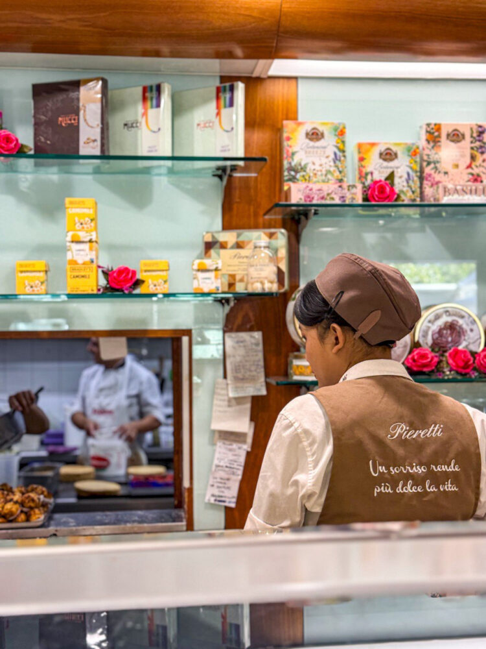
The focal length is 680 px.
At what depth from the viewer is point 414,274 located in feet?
9.48

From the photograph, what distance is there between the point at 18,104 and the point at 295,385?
1559mm

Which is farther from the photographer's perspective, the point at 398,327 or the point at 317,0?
the point at 317,0

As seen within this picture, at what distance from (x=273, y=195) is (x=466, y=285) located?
0.91 meters

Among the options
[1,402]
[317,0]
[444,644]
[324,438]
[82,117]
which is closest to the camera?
[444,644]

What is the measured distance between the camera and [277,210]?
8.71 ft

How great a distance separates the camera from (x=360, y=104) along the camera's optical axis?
2.87 m

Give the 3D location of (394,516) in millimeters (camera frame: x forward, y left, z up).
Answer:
(1441, -319, -404)

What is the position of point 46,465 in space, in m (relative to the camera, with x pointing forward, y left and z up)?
(4.25, 1.22, -0.87)

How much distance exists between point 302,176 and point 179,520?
4.71 feet

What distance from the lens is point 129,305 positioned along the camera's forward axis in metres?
2.74

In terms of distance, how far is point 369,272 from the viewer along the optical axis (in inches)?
60.3

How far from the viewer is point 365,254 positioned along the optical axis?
2898mm

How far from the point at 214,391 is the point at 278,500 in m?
1.36

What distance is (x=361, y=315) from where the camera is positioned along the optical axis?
156cm

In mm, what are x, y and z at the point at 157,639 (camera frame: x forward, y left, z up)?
(772, 96, -355)

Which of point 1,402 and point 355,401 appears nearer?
point 355,401

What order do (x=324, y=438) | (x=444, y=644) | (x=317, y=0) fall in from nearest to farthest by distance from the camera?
(x=444, y=644), (x=324, y=438), (x=317, y=0)

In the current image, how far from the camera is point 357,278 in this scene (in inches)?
60.6

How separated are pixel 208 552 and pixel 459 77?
2755 mm

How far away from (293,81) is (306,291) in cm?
147

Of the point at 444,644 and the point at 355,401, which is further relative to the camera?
the point at 355,401

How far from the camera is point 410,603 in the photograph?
2.40 feet
